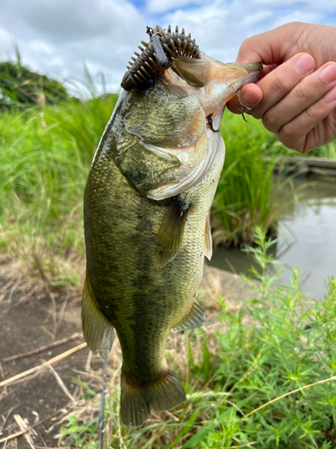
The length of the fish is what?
30.4 cm.
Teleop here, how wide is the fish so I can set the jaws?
9.7 cm.
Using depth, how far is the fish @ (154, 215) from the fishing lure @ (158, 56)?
11.4 cm.
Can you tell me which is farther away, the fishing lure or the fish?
The fish.
